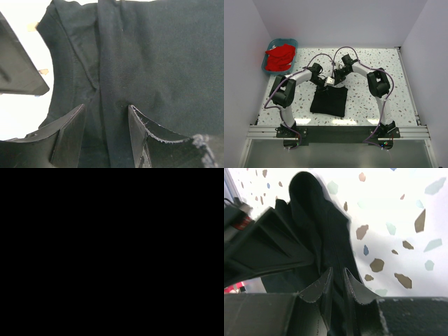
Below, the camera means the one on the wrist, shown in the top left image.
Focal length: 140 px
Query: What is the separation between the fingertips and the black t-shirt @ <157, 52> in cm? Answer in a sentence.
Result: It's 8.6cm.
